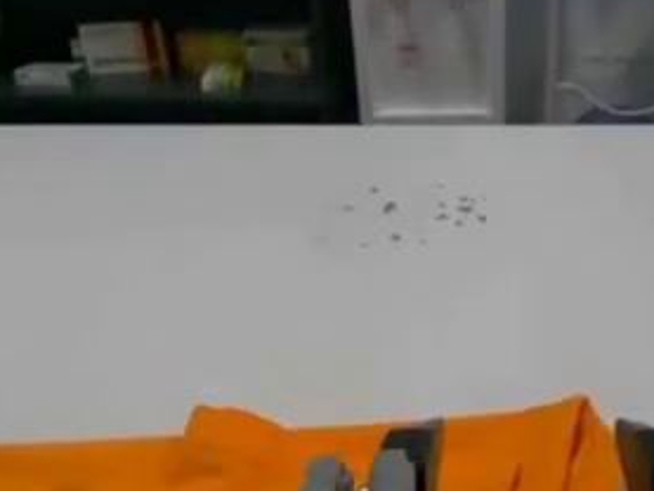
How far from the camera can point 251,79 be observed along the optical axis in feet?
5.978

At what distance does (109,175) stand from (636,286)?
416mm

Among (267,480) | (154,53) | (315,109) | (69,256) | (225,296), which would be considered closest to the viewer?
(267,480)

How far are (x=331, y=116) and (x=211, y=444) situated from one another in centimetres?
143.5

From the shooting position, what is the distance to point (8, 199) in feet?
2.087

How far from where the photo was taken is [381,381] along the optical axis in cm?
40.8

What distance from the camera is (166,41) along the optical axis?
6.347 ft

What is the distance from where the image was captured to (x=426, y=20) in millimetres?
1512

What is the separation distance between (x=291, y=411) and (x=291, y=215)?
202mm

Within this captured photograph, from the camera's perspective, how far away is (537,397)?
0.380 meters

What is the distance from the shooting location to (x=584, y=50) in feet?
6.002

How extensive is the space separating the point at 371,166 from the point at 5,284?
26.4 centimetres

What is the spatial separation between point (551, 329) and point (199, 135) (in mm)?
389

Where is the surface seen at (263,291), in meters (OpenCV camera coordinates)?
(-0.036, 0.028, 0.492)

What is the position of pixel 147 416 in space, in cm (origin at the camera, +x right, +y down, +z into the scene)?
(-8.6, 8.5, 40.9)

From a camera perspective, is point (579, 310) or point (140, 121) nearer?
point (579, 310)

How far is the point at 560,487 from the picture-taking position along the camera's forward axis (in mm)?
317

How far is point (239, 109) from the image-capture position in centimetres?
176.5

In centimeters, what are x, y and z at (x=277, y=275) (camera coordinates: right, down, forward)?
(-2.9, 1.9, 50.5)

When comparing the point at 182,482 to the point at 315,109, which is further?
the point at 315,109

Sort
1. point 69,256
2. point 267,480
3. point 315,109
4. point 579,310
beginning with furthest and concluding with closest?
point 315,109 > point 69,256 > point 579,310 > point 267,480

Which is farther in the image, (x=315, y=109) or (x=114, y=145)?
(x=315, y=109)

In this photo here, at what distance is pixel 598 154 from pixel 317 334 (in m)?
0.297
